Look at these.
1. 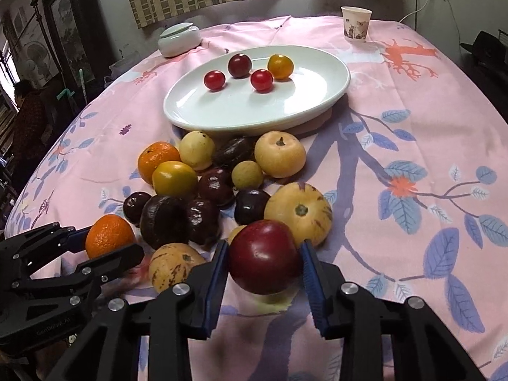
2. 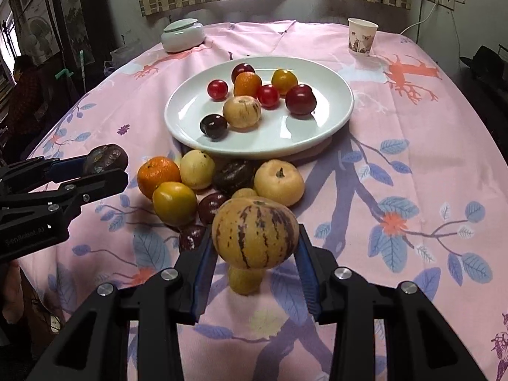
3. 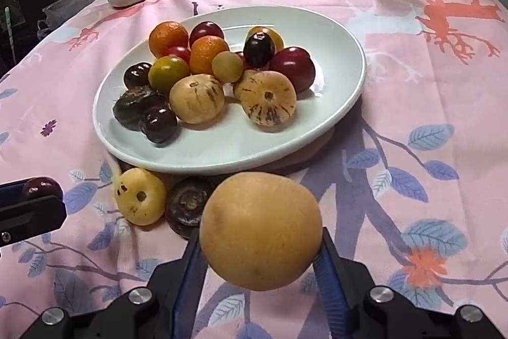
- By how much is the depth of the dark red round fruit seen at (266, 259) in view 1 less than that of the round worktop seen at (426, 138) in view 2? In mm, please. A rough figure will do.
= 136
